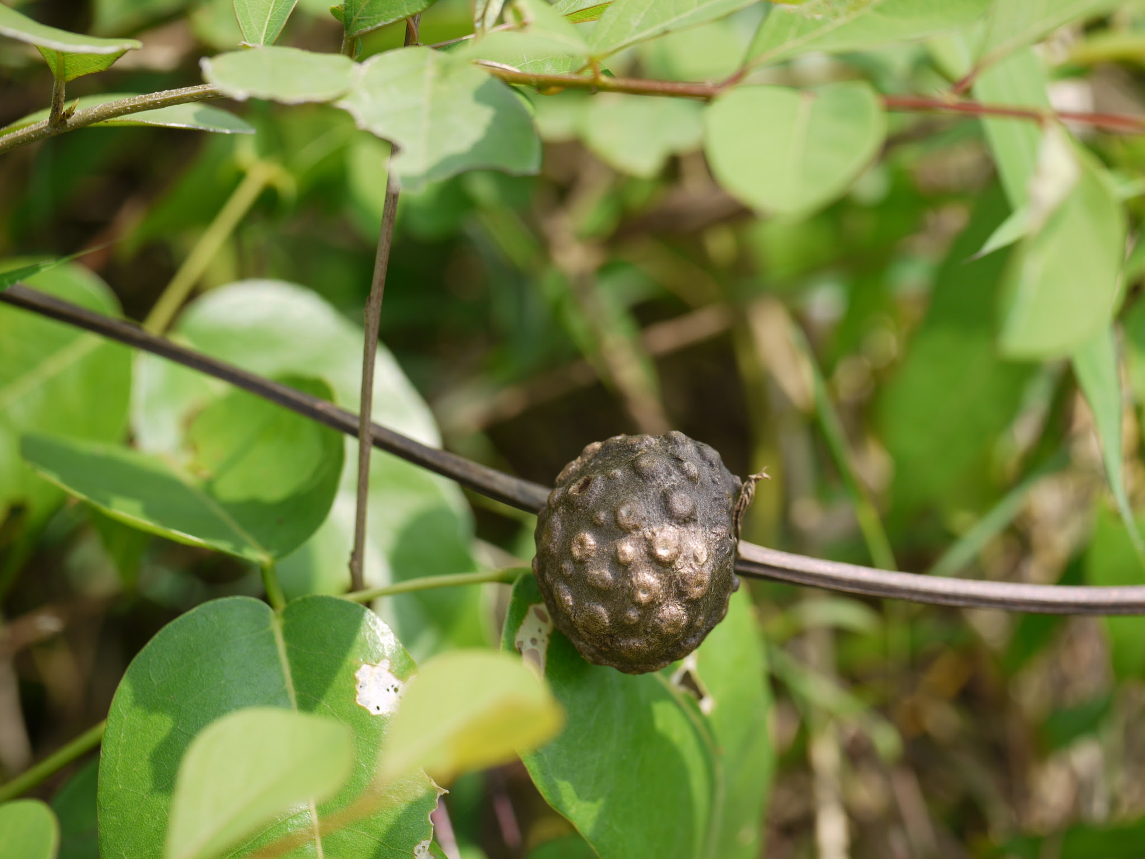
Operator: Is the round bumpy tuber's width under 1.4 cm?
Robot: Nope
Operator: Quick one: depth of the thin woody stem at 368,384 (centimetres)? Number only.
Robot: 12.9
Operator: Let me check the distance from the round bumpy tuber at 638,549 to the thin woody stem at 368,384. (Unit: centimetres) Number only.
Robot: 3.3
